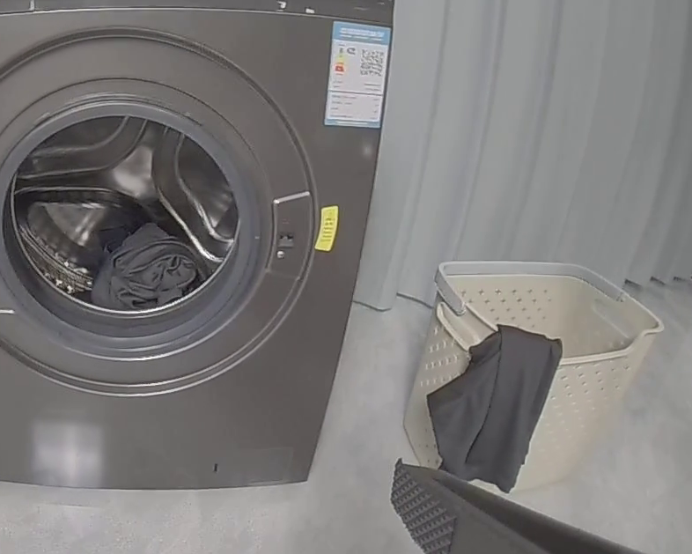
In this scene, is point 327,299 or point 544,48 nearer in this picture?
point 327,299

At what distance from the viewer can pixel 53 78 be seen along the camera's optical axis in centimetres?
37.1

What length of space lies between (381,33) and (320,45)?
2.84 inches

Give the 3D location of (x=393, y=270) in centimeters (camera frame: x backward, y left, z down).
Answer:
(-134.0, -13.3, -1.7)

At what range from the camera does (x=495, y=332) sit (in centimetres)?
67.6

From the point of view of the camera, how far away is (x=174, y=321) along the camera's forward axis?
1.873 ft

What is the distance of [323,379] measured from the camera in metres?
0.66

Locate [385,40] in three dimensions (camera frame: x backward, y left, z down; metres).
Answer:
(-0.476, -0.055, -0.252)

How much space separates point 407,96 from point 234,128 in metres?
0.78

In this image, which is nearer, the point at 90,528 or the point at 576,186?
the point at 90,528

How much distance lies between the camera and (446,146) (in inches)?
49.49

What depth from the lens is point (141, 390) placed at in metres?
0.57

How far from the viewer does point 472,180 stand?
50.44 inches

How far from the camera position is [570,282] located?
971 mm

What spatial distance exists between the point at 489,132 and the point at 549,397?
0.79 metres

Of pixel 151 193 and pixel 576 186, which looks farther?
pixel 576 186

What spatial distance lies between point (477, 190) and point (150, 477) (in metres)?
1.14
